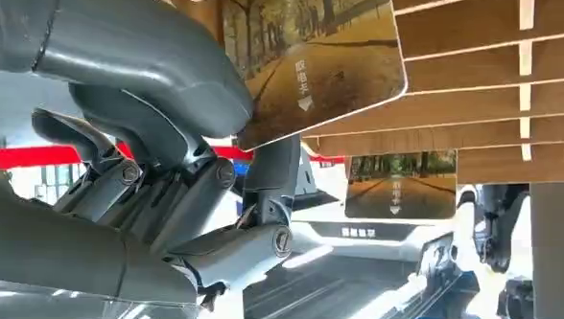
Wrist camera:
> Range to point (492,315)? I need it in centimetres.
209 centimeters.
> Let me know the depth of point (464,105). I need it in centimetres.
19 centimeters.
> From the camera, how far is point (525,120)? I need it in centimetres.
20 centimeters.
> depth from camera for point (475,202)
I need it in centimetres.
195 centimeters.
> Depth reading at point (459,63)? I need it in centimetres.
17 centimeters.
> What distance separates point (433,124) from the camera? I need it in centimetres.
20 centimeters.
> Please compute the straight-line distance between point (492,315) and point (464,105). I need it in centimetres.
225 centimeters.
